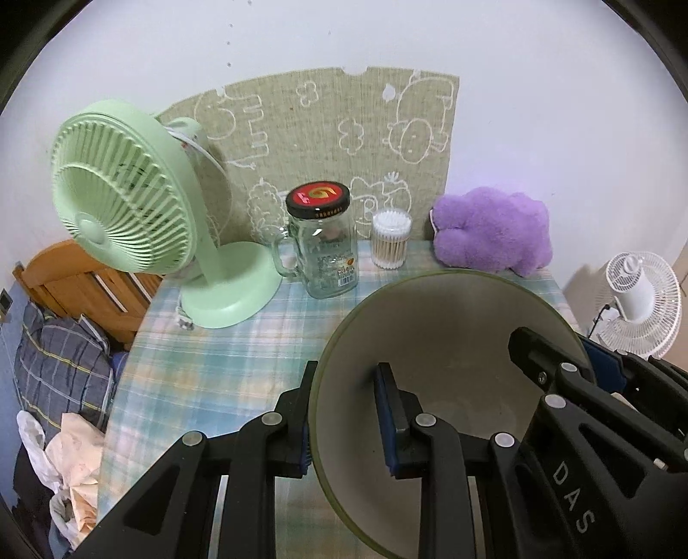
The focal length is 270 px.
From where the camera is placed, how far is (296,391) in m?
0.093

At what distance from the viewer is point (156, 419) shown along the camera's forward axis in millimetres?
244

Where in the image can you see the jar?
(325,245)

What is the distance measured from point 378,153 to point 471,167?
0.487ft

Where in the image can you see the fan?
(125,202)

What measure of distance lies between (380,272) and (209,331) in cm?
26.3

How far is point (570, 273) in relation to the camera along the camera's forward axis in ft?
1.641

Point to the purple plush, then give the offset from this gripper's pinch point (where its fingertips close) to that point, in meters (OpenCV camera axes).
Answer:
(490,241), offset (0.211, -0.120, 0.208)

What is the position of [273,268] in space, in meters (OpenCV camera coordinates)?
(-0.109, -0.048, 0.384)

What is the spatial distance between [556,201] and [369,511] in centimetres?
55.4

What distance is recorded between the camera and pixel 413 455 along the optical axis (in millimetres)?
68

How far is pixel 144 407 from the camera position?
0.826 ft

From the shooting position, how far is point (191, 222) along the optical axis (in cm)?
19.2

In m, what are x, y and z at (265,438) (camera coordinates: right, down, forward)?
(-0.024, 0.041, 0.068)

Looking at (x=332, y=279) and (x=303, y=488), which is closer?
(x=303, y=488)

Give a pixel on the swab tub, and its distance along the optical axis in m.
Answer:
[391, 241], 0.350 m

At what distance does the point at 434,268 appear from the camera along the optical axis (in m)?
0.390

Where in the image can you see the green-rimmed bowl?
(452, 344)

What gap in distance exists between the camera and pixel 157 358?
11.87 inches

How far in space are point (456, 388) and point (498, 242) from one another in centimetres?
28.2

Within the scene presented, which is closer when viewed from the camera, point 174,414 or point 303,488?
point 303,488

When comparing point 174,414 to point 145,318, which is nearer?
point 174,414
